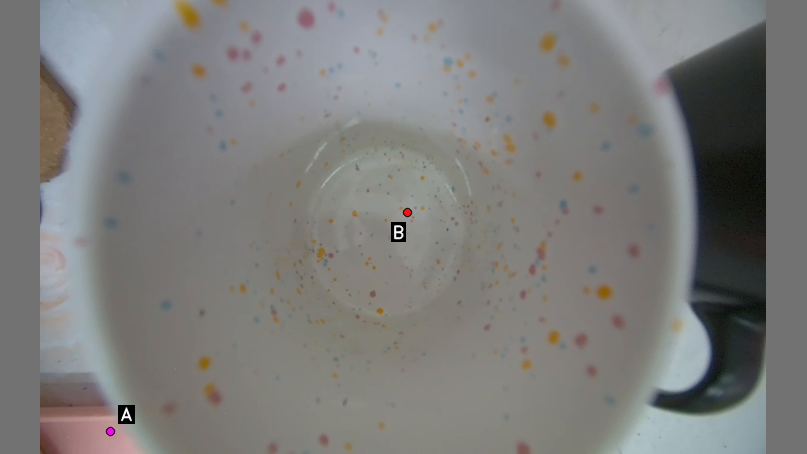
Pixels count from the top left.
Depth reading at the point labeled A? The depth is 14.0 cm.
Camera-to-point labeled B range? Roughly 13.9 cm from the viewpoint.
